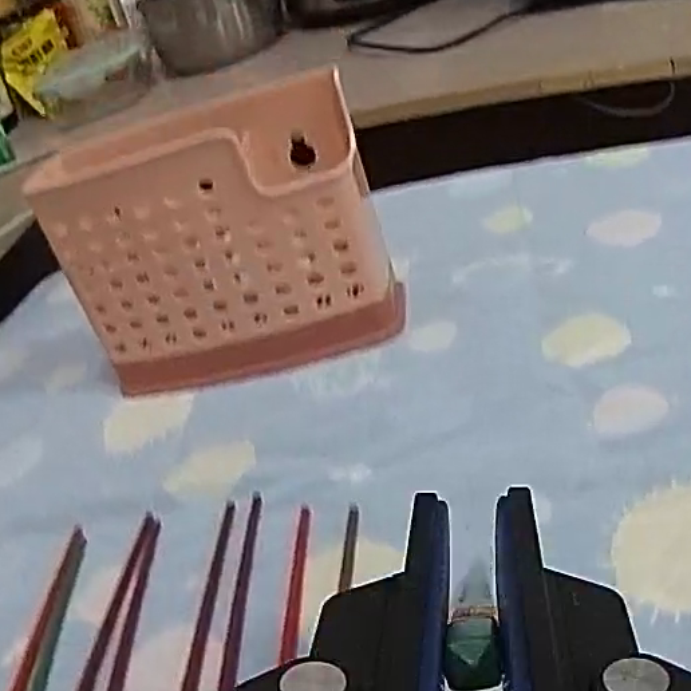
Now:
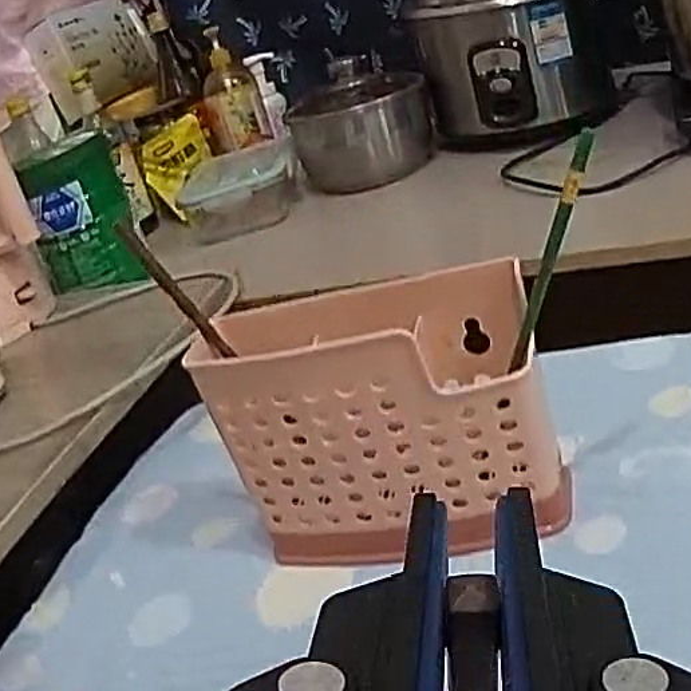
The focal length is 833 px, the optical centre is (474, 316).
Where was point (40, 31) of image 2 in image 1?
out of view
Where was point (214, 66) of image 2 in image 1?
out of view
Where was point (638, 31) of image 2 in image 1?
out of view
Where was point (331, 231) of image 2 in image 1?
[182, 106]
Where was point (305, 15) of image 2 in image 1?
out of view
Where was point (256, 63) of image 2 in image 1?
out of view
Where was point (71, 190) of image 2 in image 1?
out of view
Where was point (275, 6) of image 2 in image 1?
out of view
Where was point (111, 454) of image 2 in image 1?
out of view
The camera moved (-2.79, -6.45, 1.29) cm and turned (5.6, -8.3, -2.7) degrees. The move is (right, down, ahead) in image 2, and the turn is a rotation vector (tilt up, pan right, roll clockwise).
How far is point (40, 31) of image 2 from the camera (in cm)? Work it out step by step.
Match in image 1: out of view, so can't triangulate
Depth by eye ~ 109.0 cm
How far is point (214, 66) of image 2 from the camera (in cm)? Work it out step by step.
Match in image 1: out of view, so can't triangulate
Depth by eye ~ 115.9 cm
